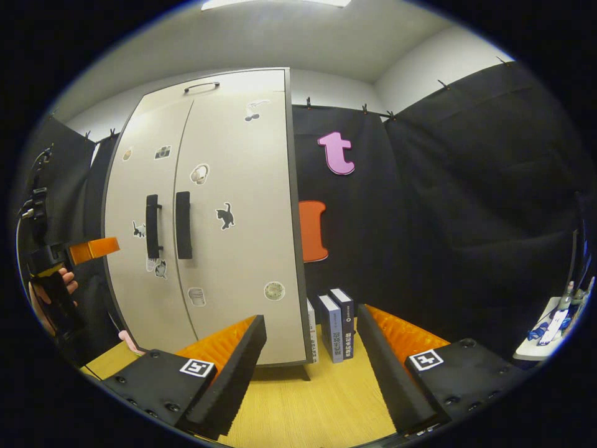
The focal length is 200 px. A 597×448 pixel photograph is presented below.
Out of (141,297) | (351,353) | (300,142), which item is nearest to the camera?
(141,297)

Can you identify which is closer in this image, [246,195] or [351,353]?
[246,195]

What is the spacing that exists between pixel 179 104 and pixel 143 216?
0.384 m

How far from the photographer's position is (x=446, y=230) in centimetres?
84.7

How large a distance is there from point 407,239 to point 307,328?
92.9 cm

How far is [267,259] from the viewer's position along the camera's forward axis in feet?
1.374

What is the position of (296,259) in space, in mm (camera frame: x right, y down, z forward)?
(-5, 90, 434)

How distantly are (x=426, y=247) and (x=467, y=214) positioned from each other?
0.339 m

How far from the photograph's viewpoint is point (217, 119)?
16.73 inches

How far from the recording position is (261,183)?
430 millimetres

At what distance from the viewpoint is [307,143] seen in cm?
104.7

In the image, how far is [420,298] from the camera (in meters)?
0.970

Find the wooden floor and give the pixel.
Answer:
(310, 405)

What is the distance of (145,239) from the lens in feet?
1.227

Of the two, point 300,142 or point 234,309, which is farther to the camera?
point 300,142

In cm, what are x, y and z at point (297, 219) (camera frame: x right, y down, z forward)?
(-0.2, -1.0, 44.1)

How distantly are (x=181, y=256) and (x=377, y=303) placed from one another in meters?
1.085

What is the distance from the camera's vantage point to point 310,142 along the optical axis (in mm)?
1050
